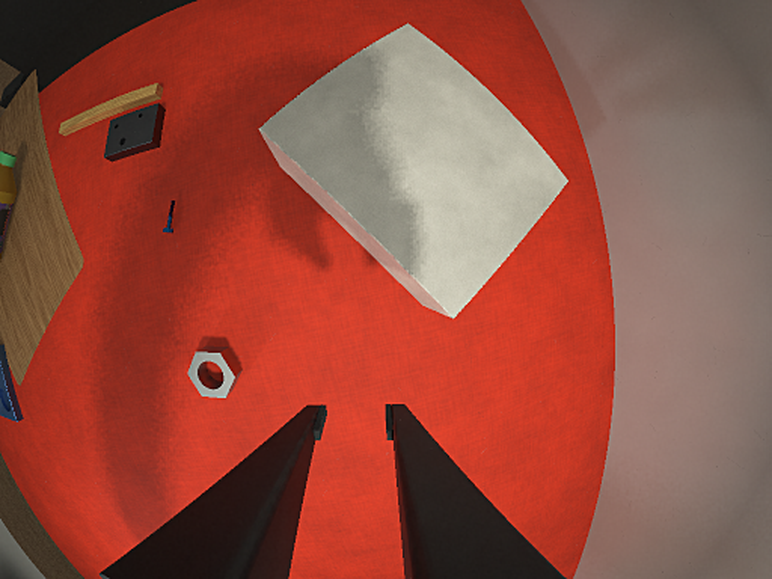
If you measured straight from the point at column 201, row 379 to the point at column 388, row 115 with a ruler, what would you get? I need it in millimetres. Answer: 240 mm
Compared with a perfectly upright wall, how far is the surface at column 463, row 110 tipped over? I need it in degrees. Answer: 90°
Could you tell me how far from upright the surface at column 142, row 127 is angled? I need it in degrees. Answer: 90°
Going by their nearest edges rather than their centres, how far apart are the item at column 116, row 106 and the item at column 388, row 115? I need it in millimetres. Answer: 164 mm
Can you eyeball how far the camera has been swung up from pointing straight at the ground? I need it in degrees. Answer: 9°
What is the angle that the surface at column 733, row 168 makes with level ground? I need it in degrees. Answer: 90°
